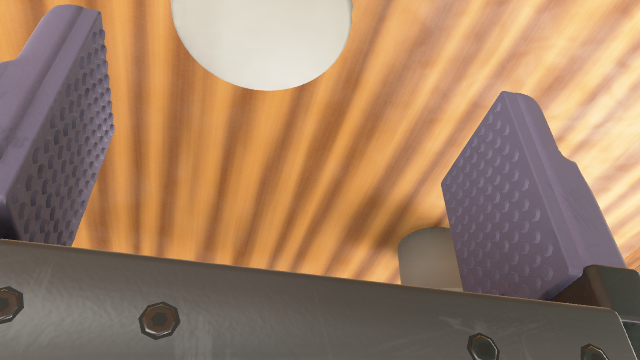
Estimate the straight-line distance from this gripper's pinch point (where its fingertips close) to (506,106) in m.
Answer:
0.051

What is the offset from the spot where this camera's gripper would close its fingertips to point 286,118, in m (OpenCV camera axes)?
(-0.025, -0.036, 0.310)

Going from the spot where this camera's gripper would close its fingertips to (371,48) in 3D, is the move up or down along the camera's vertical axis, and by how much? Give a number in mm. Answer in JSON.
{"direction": "up", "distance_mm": 84}

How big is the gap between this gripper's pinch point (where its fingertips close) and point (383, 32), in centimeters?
26.6

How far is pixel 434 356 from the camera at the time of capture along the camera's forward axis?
6.6 centimetres

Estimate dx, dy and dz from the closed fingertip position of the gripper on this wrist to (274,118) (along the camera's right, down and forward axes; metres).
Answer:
(-0.035, -0.036, 0.310)

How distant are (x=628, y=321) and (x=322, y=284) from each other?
5.6 cm

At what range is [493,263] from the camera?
0.383ft

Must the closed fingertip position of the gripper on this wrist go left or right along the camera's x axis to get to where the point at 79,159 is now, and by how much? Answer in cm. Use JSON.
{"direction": "left", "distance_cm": 4.7}

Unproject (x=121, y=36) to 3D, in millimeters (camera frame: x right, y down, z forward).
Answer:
(-149, -108, 375)

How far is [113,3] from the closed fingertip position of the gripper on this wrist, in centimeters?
28.6

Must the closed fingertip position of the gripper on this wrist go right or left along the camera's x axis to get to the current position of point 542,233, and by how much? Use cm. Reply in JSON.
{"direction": "right", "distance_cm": 5.0}

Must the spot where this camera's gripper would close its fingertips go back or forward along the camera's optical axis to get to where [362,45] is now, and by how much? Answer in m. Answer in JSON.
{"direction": "forward", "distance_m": 0.253}

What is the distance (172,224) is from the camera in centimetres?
56.4

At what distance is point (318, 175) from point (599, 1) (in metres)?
0.277

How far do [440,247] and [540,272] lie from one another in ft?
1.526

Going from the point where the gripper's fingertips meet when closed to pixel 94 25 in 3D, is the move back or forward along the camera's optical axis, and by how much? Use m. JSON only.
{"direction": "back", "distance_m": 0.026}

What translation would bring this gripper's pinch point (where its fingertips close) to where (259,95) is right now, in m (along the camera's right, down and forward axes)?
(-0.046, -0.053, 0.290)

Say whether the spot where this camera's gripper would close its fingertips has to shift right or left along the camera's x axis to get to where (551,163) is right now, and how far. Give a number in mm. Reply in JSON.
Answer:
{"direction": "right", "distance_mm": 56}

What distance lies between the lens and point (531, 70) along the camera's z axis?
402 mm
